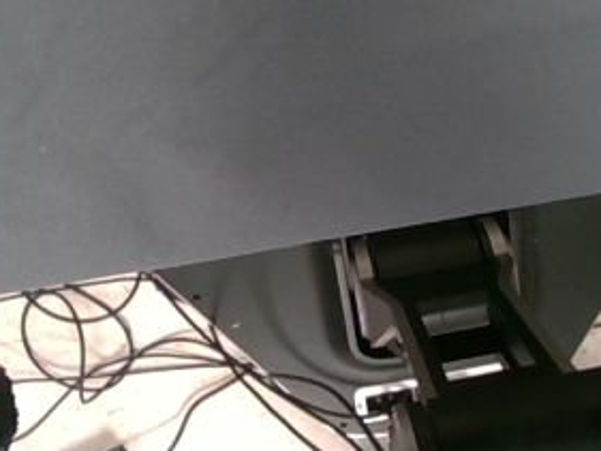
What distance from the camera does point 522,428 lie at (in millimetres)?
521

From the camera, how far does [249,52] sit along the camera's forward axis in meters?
0.221

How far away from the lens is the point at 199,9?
214mm

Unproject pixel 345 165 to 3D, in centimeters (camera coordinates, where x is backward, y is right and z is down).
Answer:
(-24.1, 1.3, -1.7)

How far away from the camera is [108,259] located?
252 millimetres

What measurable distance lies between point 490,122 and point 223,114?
0.076 m

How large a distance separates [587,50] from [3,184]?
16.7 centimetres

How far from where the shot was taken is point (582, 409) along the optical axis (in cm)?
52.5

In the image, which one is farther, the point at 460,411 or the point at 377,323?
the point at 377,323

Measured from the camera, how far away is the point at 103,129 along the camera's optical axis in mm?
229

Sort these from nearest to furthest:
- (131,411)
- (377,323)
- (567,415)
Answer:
(567,415), (377,323), (131,411)

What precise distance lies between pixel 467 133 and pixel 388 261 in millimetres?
649

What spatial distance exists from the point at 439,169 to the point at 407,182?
10mm

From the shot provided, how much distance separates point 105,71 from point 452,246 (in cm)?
69.3

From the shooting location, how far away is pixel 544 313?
3.182 feet

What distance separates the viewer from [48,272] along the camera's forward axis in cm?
25.2

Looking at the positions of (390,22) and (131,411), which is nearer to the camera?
(390,22)

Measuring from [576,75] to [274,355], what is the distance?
2.560 feet

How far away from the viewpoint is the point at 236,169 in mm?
239

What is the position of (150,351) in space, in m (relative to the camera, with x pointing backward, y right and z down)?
(-1.332, -0.237, 0.200)

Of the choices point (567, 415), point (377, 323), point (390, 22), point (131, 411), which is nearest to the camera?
point (390, 22)

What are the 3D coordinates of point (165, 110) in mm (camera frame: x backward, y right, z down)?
(-227, -37, -32)
